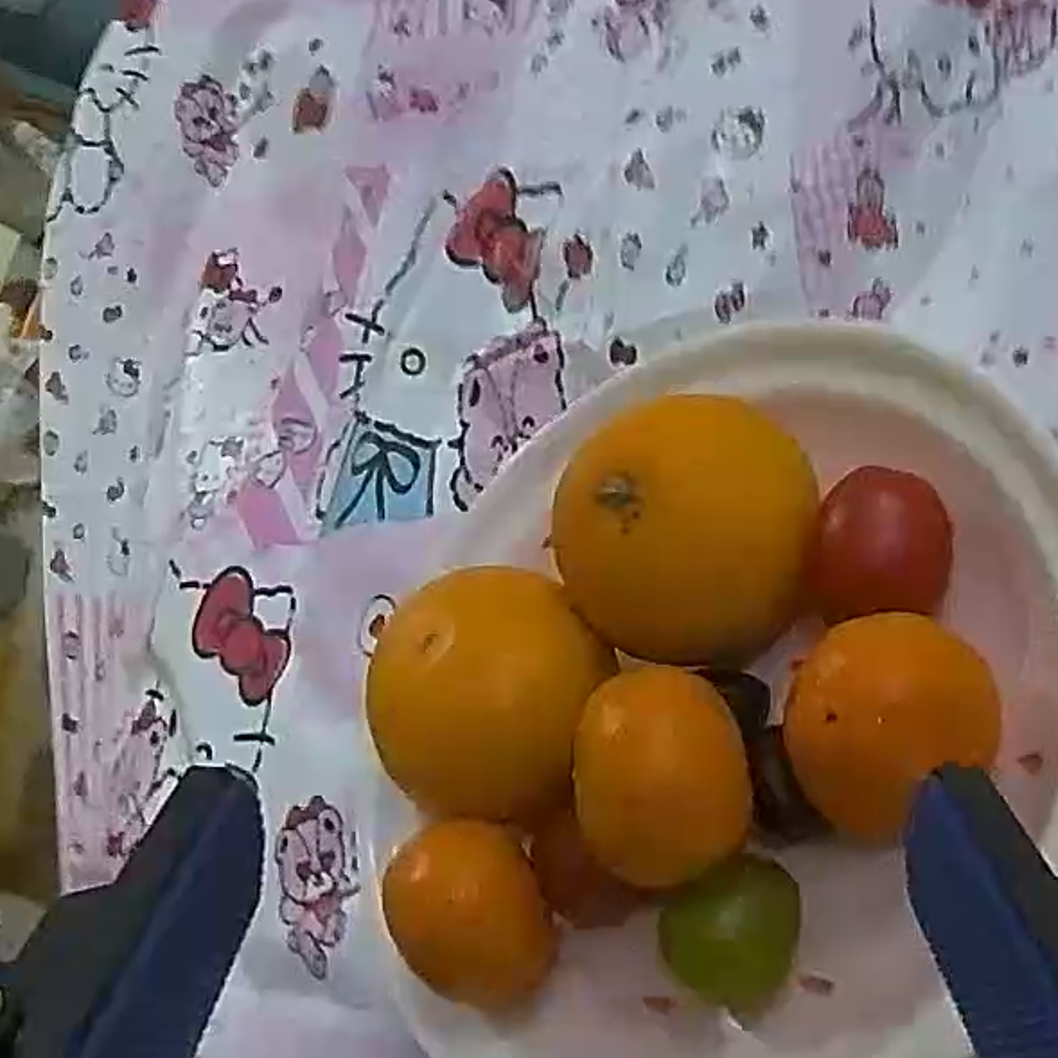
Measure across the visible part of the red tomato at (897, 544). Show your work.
True size ≈ 3.0 cm
Opposite edges: (814, 544), (952, 544)
Size in the image = 952 − 814 = 138 px
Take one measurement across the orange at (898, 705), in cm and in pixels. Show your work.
True size ≈ 4.1 cm
Opposite edges: (799, 783), (970, 649)
Size in the image = √((970 − 799)² + (783 − 649)²) = 217 px
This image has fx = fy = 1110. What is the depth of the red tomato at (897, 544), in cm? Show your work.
Distance = focal length × true size / size in the image = 1110 × 3.0 / 138 = 24.1 cm
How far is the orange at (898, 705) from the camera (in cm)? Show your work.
Distance = focal length × true size / size in the image = 1110 × 4.1 / 217 = 21.0 cm
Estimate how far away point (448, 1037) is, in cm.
23.6
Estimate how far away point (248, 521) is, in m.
0.37
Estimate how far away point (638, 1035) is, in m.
0.23
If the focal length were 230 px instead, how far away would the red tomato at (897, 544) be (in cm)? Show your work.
Distance = focal length × true size / size in the image = 230 × 3.0 / 138 = 5.0 cm
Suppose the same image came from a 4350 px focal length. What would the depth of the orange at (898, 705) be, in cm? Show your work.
Distance = focal length × true size / size in the image = 4350 × 4.1 / 217 = 82.2 cm
